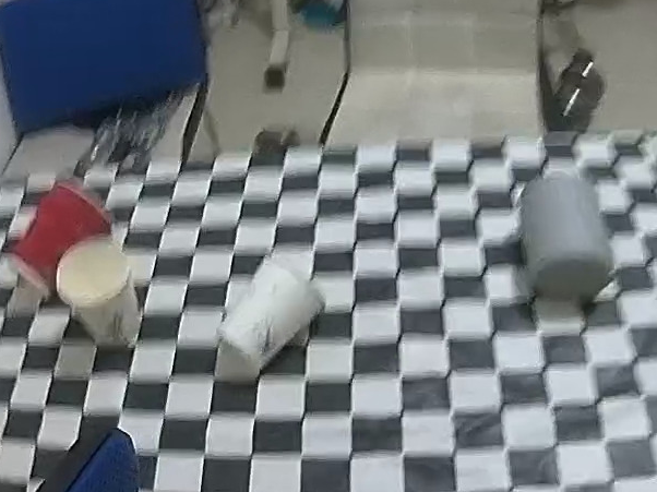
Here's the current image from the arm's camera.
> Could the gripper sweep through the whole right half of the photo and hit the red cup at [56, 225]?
No.
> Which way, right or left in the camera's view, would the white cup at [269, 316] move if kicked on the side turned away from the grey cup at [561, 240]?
Right.
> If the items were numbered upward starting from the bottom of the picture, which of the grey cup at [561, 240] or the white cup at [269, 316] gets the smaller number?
The white cup.
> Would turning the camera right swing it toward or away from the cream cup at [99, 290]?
Away from.
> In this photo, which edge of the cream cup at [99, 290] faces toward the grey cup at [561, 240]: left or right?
Right.
